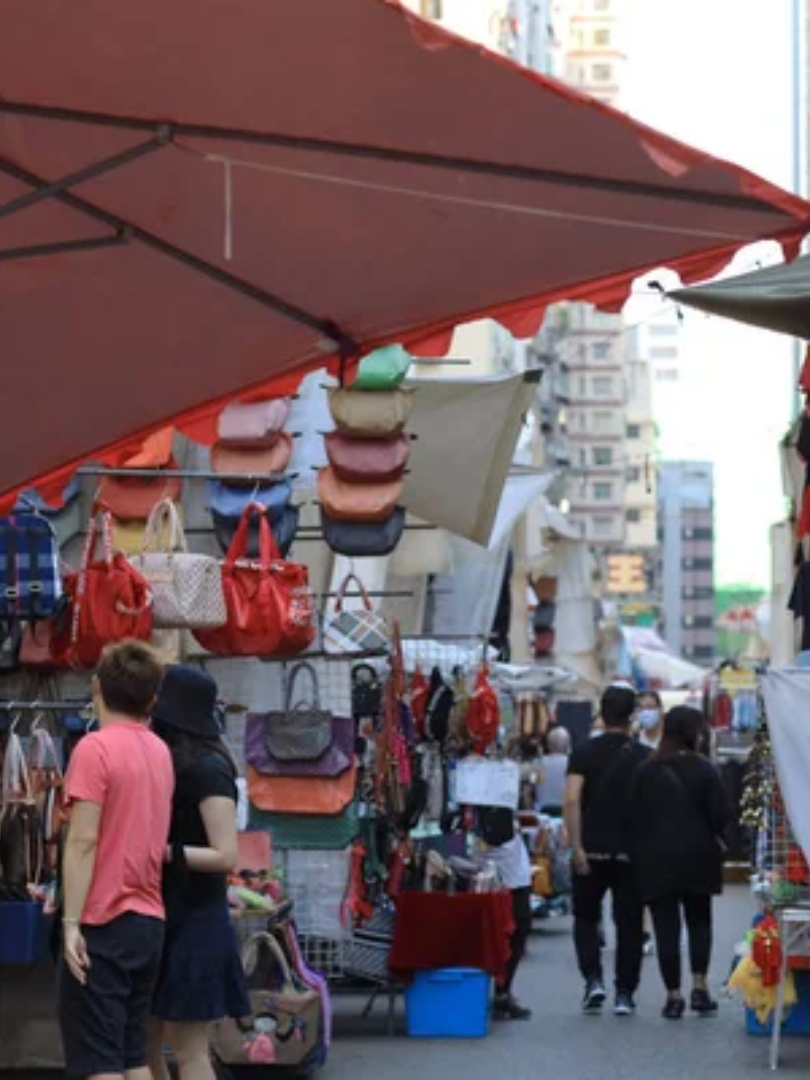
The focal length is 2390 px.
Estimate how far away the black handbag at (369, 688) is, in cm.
1441.4
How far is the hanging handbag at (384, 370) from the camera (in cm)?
1303.1
